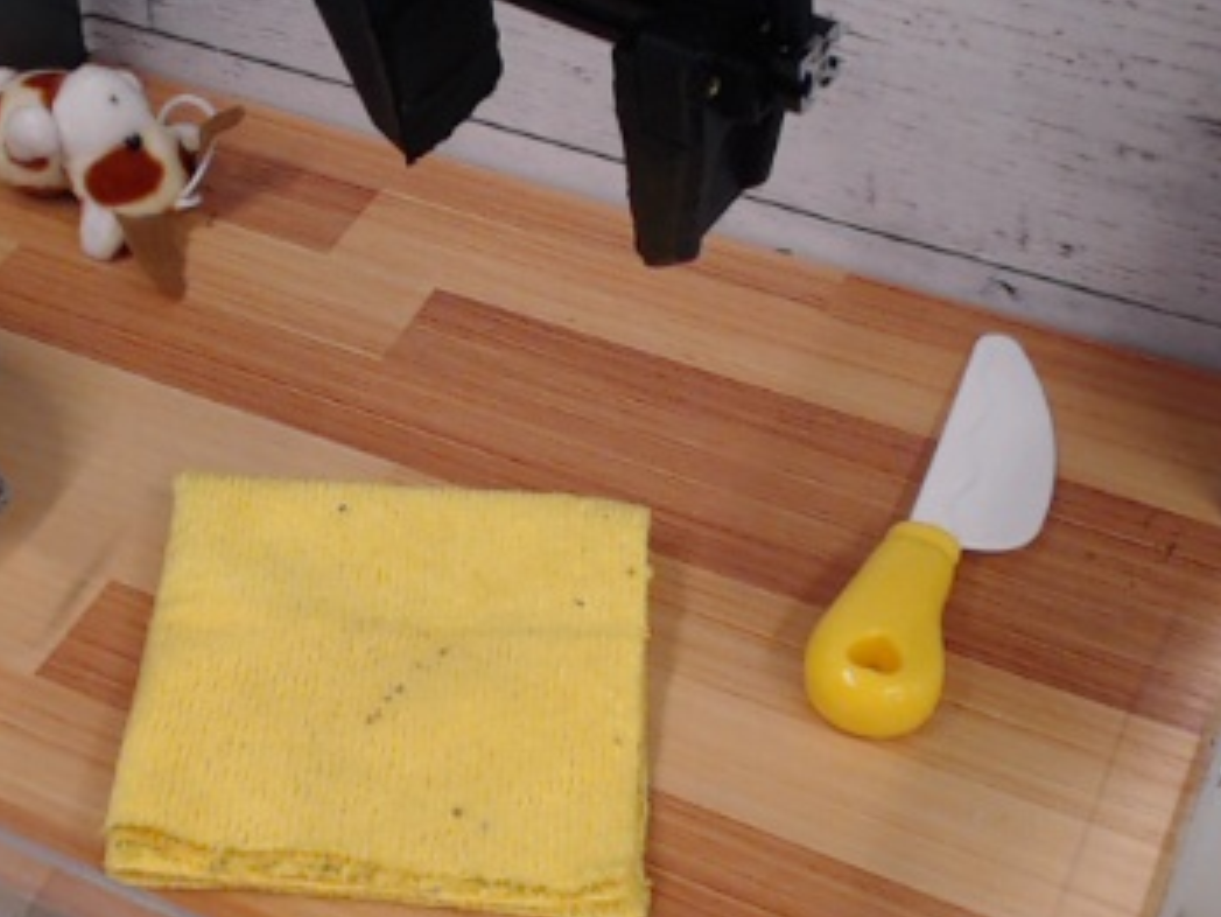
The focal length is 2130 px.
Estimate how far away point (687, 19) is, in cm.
30.3
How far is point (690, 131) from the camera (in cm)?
30.9
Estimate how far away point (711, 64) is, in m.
0.303
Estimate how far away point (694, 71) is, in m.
0.301
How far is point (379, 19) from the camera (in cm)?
34.7
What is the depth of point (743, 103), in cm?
31.5
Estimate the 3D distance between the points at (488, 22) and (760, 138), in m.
0.059
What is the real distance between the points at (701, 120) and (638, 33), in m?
0.016
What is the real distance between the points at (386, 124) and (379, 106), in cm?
0.4
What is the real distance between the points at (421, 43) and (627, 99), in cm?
5.7
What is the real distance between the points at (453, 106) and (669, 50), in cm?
7.8
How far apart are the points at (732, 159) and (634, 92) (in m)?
0.036
